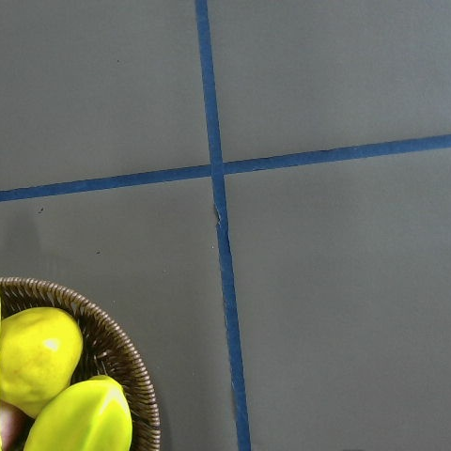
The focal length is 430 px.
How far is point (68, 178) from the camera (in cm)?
38.7
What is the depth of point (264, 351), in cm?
35.5
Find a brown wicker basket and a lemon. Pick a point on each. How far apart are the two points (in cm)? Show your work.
Brown wicker basket: at (111, 354), depth ≈ 35.4 cm
Lemon: at (40, 337), depth ≈ 30.7 cm
Difference in the image plane ≈ 5.1 cm
Depth difference = 35.4 - 30.7 = 4.7 cm
Distance = √(difference in the image plane² + depth difference²) = √(5.1² + 4.7²) = 6.9 cm
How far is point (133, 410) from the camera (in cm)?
33.8
